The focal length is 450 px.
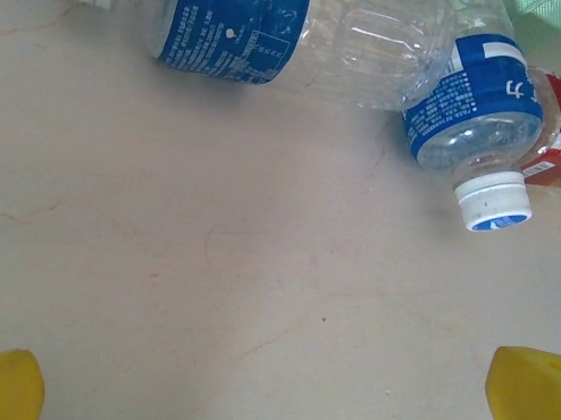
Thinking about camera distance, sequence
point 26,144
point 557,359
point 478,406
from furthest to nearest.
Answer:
point 478,406 > point 26,144 > point 557,359

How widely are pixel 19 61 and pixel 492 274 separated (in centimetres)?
25.3

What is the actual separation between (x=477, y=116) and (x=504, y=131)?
15mm

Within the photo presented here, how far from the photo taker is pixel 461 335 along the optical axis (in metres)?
0.228

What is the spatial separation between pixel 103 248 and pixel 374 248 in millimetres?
125

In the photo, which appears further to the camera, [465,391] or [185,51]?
[465,391]

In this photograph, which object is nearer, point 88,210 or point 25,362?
point 25,362

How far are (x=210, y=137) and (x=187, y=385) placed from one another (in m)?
0.100

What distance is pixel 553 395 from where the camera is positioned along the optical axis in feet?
0.252

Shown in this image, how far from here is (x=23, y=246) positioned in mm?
141

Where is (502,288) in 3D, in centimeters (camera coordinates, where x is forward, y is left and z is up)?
(25.6, -12.4, -4.4)

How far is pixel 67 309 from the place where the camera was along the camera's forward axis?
142 millimetres

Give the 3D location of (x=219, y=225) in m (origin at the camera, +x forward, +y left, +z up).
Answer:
(0.180, 0.025, -0.006)

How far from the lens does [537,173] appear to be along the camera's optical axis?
264mm

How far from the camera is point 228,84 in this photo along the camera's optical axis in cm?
20.7

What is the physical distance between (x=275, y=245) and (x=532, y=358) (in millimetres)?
117

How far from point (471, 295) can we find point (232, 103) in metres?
0.160

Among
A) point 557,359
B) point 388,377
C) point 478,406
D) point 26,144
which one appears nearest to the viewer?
point 557,359

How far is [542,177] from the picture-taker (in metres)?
0.272

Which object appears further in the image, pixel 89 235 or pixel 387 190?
pixel 387 190

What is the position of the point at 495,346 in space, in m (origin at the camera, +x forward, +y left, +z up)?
(0.237, -0.112, -0.071)

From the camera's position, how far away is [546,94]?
0.793 ft

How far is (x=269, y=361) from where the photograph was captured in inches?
6.76
